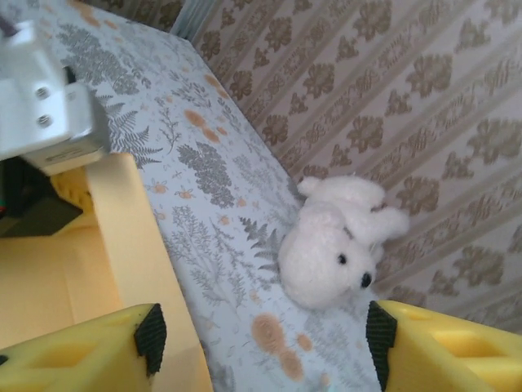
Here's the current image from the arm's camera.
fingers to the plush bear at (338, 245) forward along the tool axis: 259 mm.
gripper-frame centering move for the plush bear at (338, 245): Right by 94 mm / down by 149 mm.
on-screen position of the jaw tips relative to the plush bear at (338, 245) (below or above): Below.
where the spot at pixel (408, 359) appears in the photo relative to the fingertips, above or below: Below.
